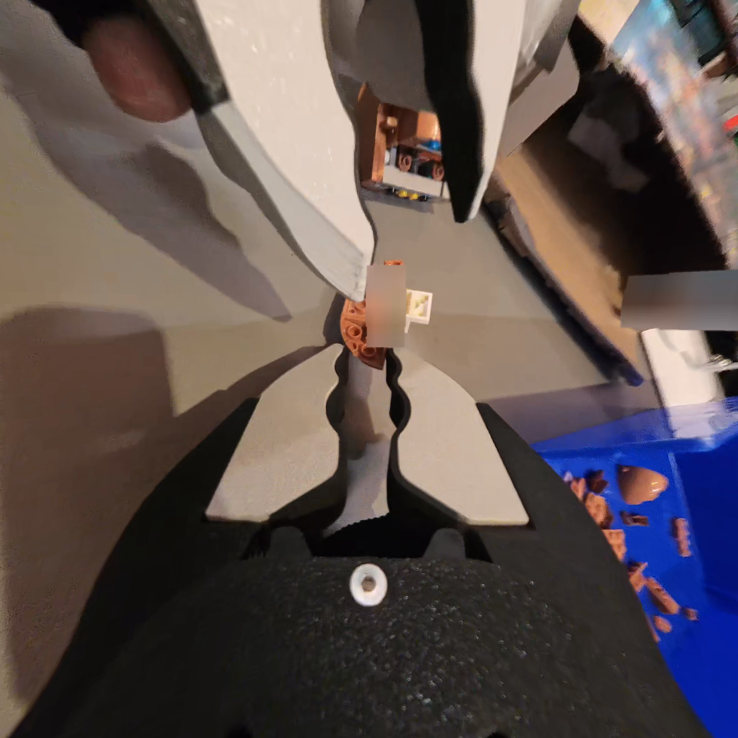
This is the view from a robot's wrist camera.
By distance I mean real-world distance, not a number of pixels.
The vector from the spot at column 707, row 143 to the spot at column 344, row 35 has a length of 35 cm.
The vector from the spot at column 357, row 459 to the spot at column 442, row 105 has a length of 14 cm.
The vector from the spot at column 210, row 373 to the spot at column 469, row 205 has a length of 12 cm.
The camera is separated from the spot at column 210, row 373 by 13 cm.
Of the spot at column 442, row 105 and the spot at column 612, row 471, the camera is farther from the spot at column 612, row 471.
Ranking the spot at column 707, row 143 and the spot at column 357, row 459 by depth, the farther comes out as the spot at column 707, row 143.
